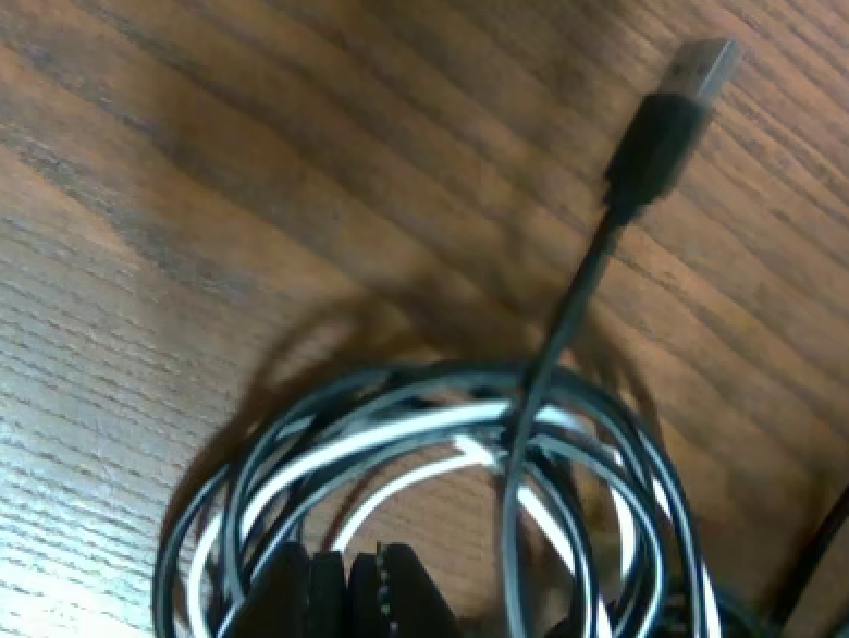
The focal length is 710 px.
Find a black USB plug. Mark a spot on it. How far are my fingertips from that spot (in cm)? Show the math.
Where the fingertips would meet: at (340, 584), depth ≈ 9.5 cm
Black USB plug: at (658, 138), depth ≈ 17.1 cm
Forward = object depth - fingertip depth = 17.1 - 9.5 = 7.6 cm
Right of the fingertips ≈ 7.6 cm
Down from the fingertips ≈ -8.1 cm
Distance = √(forward² + right² + down²) = √(7.6² + 7.6² + (-8.1)²) = 13.5 cm
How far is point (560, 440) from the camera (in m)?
0.166
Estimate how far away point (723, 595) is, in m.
0.201
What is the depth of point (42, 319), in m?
0.144
